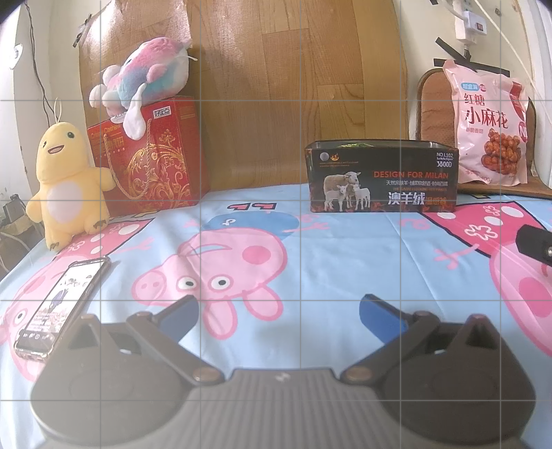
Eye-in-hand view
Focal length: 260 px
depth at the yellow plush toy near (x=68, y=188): 12.2 inches
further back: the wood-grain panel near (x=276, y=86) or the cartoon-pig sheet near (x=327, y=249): The wood-grain panel
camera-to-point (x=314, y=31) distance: 13.7 inches
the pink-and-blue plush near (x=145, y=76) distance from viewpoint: 11.7 inches
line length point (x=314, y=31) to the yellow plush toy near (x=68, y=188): 19.8 inches
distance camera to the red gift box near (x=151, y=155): 15.0 inches
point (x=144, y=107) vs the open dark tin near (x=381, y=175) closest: The open dark tin near (x=381, y=175)
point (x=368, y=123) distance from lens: 17.1 inches
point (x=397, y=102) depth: 15.8 inches
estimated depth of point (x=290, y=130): 17.9 inches
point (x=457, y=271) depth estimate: 7.1 inches
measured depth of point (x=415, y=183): 10.8 inches
